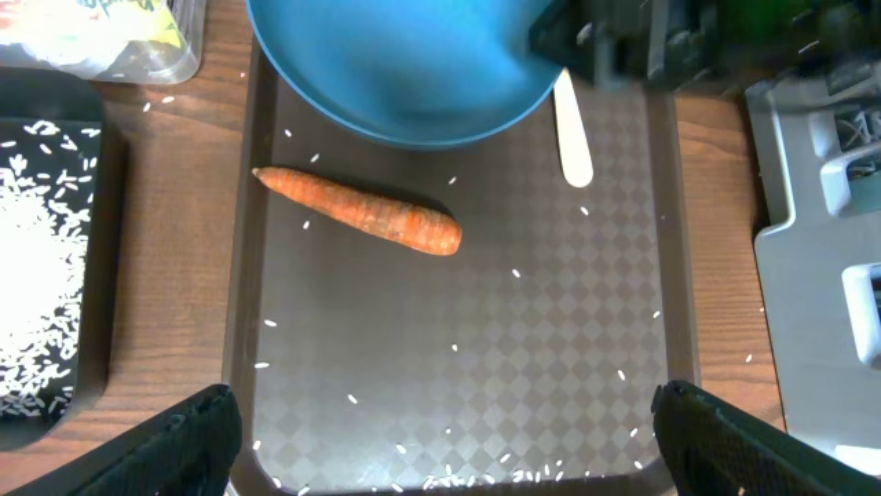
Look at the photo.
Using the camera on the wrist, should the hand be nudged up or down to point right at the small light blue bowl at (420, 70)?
Up.

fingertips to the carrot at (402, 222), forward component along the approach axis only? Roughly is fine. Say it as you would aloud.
Eighteen centimetres.

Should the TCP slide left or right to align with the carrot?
Left.

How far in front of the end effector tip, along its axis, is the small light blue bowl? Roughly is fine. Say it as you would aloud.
Twenty-six centimetres.

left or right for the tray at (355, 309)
Left.

